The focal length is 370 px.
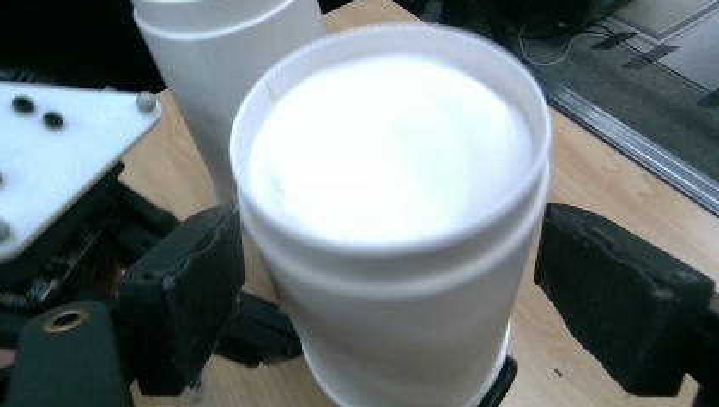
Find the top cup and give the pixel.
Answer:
(386, 222)

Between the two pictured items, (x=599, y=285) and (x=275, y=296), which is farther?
(x=275, y=296)

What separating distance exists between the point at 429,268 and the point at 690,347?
1.78 inches

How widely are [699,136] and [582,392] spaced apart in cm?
121.9

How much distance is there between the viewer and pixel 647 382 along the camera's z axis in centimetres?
6.6

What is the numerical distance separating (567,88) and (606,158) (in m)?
1.050

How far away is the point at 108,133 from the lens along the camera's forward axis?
0.110 meters

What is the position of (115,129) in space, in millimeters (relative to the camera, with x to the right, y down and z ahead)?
(-73, -22, 112)

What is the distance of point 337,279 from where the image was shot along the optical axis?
3.15 inches

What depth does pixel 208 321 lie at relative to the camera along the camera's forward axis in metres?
0.075

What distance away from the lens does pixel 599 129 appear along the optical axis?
1.129 metres

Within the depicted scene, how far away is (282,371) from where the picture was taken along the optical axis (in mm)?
286

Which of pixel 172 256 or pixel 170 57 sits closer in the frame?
pixel 172 256

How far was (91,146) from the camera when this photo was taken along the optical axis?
0.350 feet

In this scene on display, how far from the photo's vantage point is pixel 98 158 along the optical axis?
0.106 m

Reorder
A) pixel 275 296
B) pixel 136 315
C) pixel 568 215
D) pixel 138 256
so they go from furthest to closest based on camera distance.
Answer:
pixel 275 296, pixel 138 256, pixel 568 215, pixel 136 315

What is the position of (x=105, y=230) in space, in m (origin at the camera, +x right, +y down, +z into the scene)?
(-0.097, 0.010, 0.142)

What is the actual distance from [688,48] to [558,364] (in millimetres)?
1563
